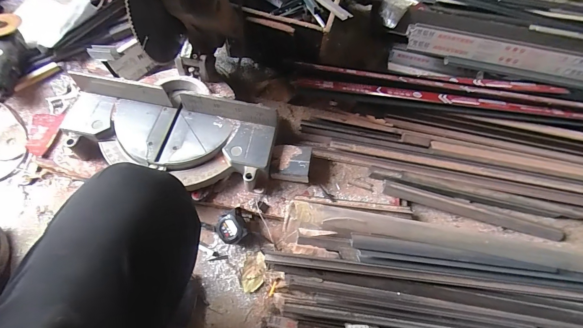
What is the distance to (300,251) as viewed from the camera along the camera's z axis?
2.143ft

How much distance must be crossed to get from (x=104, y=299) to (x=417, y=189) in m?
0.67

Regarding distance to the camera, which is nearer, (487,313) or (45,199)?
(487,313)

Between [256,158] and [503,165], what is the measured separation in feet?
2.08

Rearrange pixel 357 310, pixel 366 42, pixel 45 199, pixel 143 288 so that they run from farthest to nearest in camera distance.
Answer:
1. pixel 366 42
2. pixel 45 199
3. pixel 357 310
4. pixel 143 288

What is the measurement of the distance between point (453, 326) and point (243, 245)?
0.48 m

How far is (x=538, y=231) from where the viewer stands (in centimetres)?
74.6

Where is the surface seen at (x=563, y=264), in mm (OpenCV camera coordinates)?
(609, 225, 662)

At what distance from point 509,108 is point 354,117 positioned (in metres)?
0.39

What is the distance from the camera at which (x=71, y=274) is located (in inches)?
10.10

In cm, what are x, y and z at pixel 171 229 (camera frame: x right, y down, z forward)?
(-12.6, 6.8, 31.0)

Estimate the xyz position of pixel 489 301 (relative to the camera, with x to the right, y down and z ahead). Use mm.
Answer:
(423, 293, 632)

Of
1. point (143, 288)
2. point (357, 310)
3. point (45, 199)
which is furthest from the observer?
point (45, 199)

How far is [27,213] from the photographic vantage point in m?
0.68

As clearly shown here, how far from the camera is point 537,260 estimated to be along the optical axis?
0.66 m

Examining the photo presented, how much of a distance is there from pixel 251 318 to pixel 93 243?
1.495 ft

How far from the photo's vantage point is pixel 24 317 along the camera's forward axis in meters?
0.25

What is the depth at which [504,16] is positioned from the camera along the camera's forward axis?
1067 millimetres

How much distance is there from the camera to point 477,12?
1069mm

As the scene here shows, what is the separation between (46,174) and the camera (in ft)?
2.33

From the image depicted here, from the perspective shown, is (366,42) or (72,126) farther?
(366,42)

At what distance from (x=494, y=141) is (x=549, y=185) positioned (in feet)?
0.56

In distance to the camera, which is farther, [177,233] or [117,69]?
[117,69]
